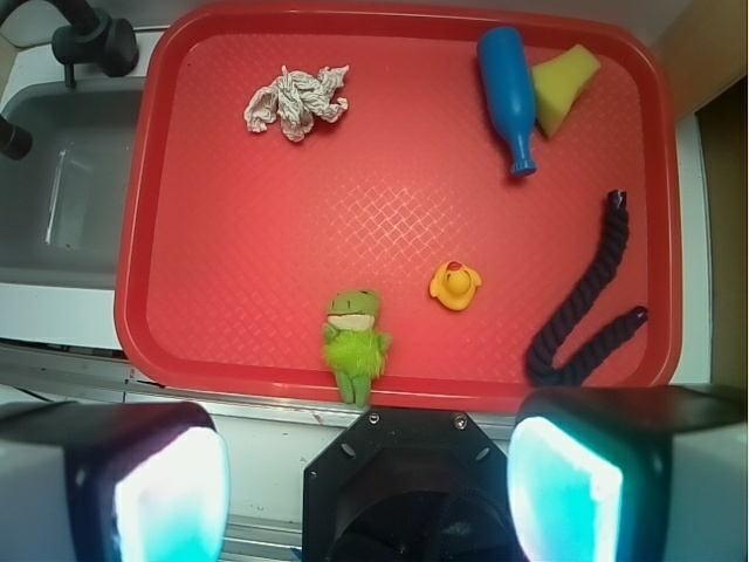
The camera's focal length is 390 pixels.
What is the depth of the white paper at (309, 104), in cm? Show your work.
Real size ≈ 7.6 cm
Edge pixels: (248, 104), (348, 104)
Size in pixels = 348 − 248 = 100 px
Distance from the camera = focal length × real size ÷ size in pixels = 390 × 7.6 ÷ 100 = 29.6 cm
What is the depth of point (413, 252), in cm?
28.8
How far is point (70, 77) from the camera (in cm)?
31.2
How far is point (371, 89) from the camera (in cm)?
30.2
